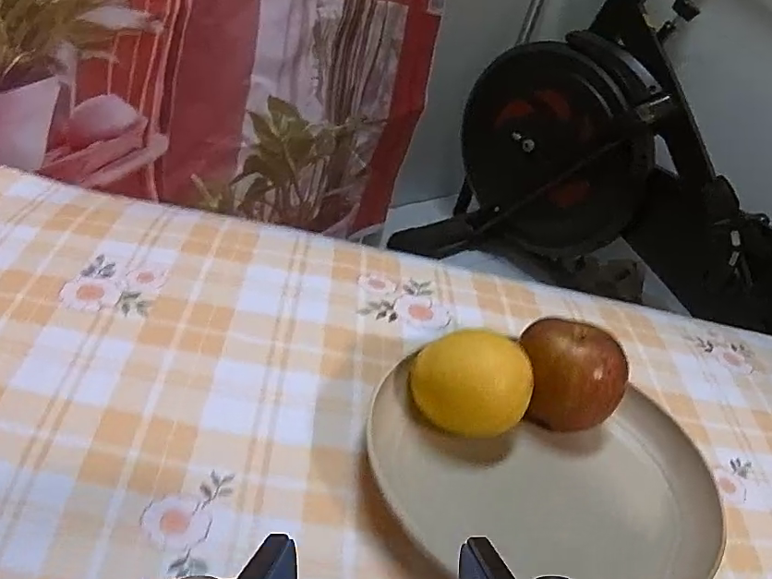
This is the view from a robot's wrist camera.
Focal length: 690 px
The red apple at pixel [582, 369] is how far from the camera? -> Its depth is about 14.0 in.
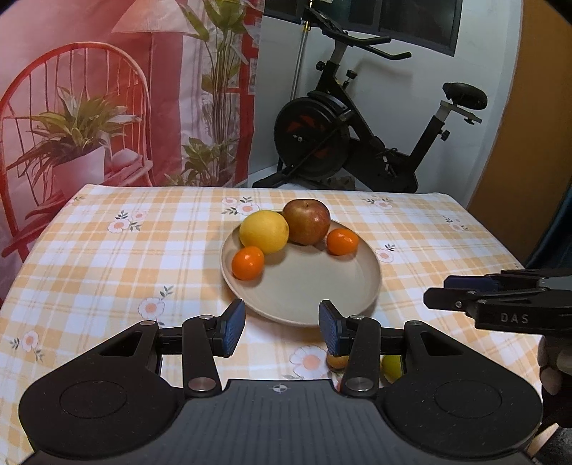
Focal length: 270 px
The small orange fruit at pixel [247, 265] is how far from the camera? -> Its depth is about 11.6 in.
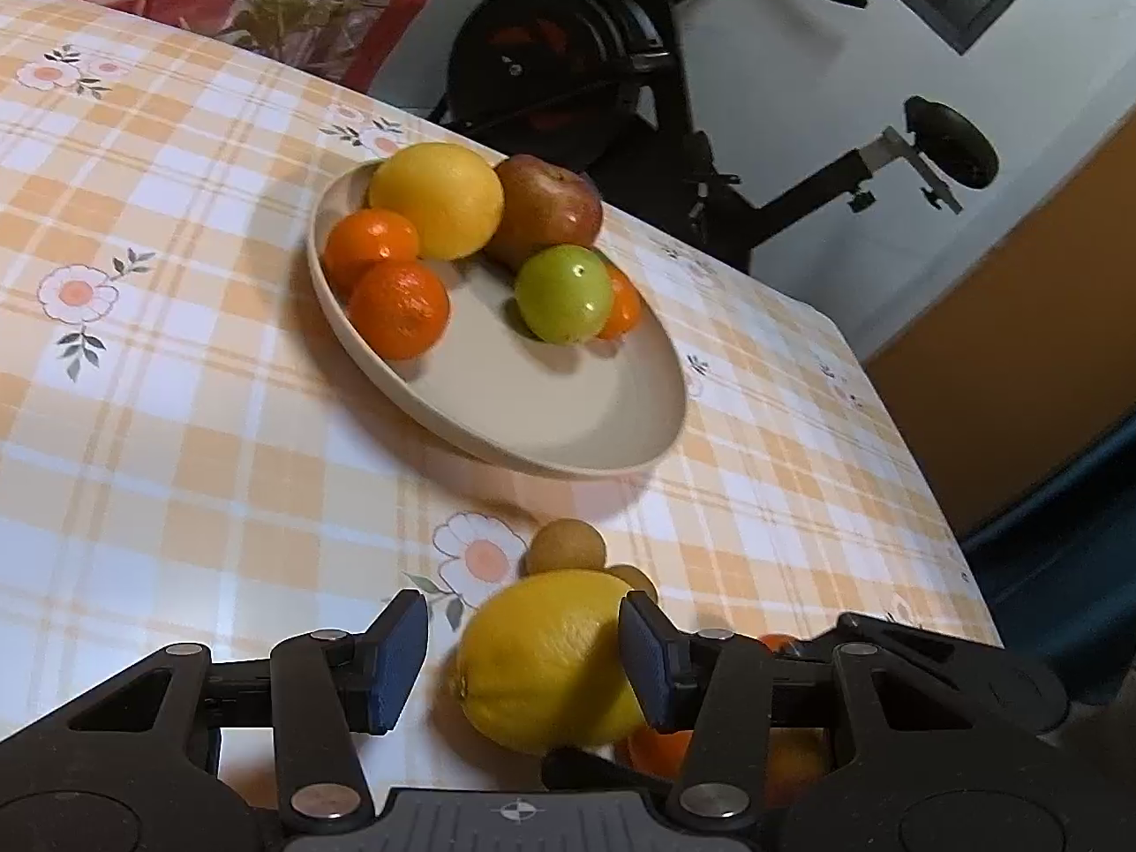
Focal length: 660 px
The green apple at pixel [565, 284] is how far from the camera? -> Its depth is about 11.5 in.
